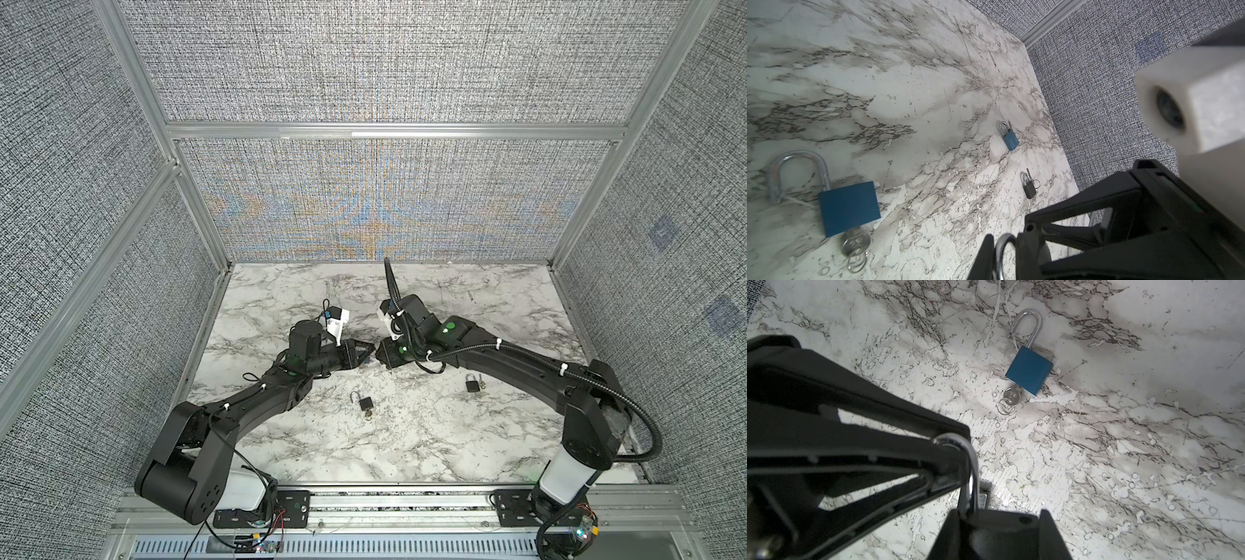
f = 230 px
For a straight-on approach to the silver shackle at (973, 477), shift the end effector 0.5 inches left and 0.6 inches up.
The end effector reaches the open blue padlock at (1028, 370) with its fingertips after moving 1.1 inches right, 0.2 inches up and 5.9 inches forward.
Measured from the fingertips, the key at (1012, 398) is 5.8 inches away.
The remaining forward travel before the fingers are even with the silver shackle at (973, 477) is 0.4 inches.
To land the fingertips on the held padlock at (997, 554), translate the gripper 0.1 inches left, 0.0 inches down and 0.4 inches back.
